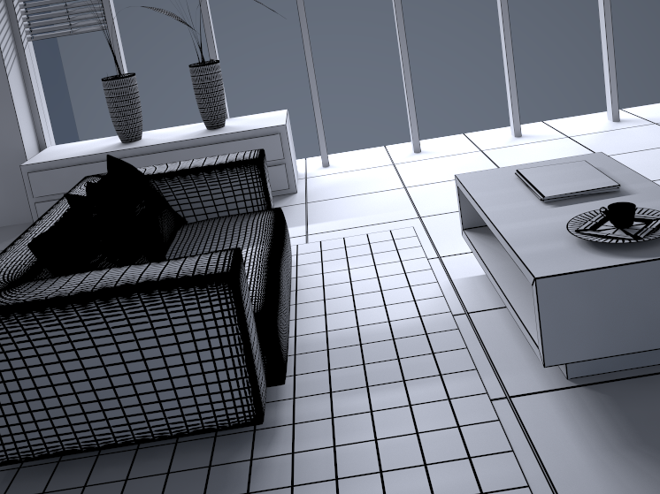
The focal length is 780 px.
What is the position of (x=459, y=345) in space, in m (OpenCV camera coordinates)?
(0.45, 0.34, 2.77)

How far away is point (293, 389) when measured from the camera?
267 cm

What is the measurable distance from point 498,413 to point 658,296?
57 centimetres

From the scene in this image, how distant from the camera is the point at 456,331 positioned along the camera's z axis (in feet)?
9.41

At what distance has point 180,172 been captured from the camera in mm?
3547

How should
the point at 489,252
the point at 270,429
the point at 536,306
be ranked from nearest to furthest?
1. the point at 536,306
2. the point at 270,429
3. the point at 489,252

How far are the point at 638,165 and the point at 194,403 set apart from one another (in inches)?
123

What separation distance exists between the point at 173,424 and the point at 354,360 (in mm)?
699

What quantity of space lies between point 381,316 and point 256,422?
2.81 ft

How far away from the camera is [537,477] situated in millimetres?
2073

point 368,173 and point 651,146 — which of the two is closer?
point 651,146

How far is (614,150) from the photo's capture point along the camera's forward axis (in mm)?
4765

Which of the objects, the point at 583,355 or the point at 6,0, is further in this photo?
the point at 6,0

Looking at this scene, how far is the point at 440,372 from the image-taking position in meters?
2.62

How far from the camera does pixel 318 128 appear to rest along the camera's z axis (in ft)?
17.7

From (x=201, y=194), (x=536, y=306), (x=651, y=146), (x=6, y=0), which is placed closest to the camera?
(x=536, y=306)

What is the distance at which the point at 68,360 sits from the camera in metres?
2.28

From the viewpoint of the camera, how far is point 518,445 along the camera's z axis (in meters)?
2.20

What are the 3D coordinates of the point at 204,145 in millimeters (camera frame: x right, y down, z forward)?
(-778, -631, 4815)

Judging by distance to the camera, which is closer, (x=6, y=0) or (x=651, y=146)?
(x=651, y=146)

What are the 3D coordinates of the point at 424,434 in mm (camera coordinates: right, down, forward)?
(269, 527, 2319)

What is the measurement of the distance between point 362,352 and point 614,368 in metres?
0.84

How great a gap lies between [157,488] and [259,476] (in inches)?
11.4
